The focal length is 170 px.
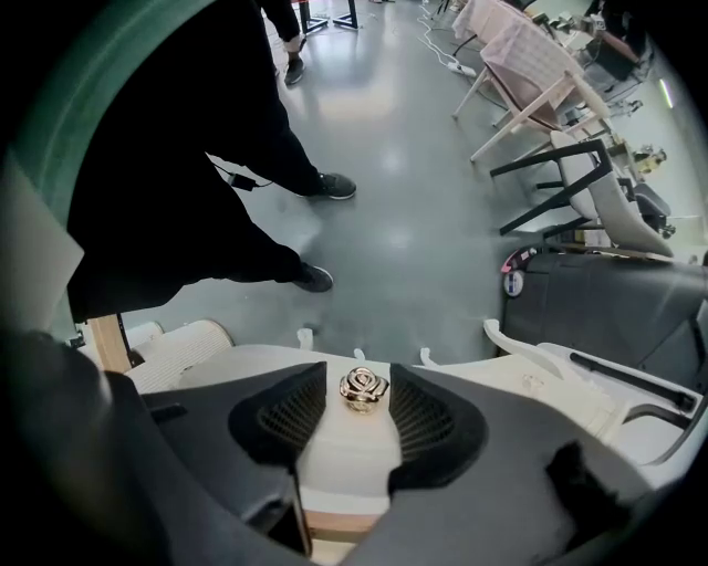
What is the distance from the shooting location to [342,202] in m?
0.74

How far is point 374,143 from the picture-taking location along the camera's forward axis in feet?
2.31

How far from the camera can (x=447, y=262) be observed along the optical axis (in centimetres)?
76.5

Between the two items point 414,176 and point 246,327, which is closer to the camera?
point 414,176

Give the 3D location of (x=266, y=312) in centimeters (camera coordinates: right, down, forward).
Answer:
(-46.9, 16.3, 79.5)

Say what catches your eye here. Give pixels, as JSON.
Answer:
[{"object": "gold rose knob", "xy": [363, 387]}]

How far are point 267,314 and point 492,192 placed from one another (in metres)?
1.41

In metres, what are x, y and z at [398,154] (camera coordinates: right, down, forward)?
(0.212, -0.640, 0.709)

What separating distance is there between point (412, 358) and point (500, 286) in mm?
648

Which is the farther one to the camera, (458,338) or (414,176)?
(458,338)

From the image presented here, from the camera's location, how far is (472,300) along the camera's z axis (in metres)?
0.78

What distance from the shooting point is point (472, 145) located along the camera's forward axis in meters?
0.69

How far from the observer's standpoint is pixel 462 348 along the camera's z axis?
2.670ft

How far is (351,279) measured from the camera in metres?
0.78

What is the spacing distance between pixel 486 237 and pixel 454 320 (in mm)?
480

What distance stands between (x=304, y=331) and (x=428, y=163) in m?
1.05

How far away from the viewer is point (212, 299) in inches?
31.21
